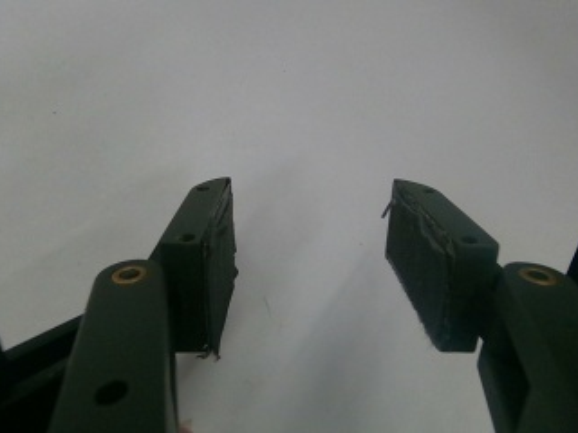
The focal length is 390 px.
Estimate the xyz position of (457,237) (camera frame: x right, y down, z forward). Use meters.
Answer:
(0.034, 0.004, 0.078)

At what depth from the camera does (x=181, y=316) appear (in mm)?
78

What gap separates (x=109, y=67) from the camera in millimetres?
143

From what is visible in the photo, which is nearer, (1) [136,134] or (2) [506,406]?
(2) [506,406]

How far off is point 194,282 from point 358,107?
120 mm

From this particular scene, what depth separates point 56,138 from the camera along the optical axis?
0.427 ft

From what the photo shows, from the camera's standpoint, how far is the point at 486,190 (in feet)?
0.576

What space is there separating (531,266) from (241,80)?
0.404 ft

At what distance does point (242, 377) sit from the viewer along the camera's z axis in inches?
4.86

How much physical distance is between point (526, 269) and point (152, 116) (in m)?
0.125

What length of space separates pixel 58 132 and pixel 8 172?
0.066 feet

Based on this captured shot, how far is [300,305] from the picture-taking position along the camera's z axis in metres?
0.136

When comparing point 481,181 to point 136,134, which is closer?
point 136,134

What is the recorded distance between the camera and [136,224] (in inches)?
5.07

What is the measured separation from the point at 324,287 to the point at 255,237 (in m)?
0.030

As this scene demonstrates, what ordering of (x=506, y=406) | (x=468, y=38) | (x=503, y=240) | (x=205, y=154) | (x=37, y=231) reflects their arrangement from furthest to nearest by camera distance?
1. (x=468, y=38)
2. (x=503, y=240)
3. (x=205, y=154)
4. (x=37, y=231)
5. (x=506, y=406)

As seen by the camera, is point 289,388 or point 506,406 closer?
point 506,406

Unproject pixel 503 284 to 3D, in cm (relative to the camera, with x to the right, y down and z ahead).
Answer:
(3.9, 1.2, 7.2)

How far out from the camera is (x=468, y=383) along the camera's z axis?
144 mm

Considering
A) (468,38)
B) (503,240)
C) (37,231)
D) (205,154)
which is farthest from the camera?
(468,38)

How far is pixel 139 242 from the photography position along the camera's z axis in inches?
5.02

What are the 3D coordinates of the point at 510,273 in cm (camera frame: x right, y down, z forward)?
(4.1, 1.1, 7.3)

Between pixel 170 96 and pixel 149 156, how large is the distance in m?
0.026
